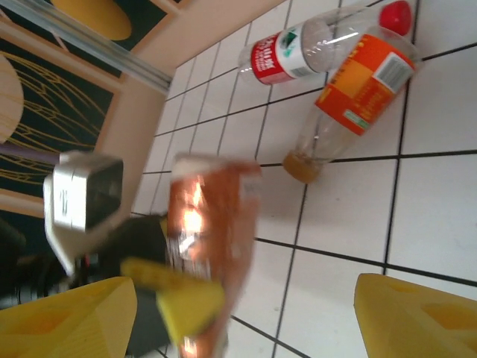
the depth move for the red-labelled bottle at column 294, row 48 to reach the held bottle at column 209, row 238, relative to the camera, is closer
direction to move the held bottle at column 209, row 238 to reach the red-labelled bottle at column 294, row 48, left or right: right
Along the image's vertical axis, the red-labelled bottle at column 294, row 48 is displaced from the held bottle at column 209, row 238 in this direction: up.
